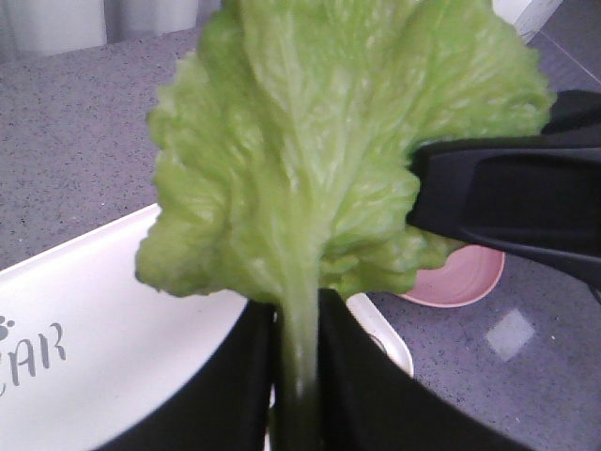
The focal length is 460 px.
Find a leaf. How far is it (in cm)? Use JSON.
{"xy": [319, 141], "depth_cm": 10.6}
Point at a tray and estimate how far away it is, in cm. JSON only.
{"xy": [104, 377], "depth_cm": 34.8}
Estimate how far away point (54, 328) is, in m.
0.357
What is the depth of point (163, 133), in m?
0.114
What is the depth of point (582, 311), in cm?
50.6
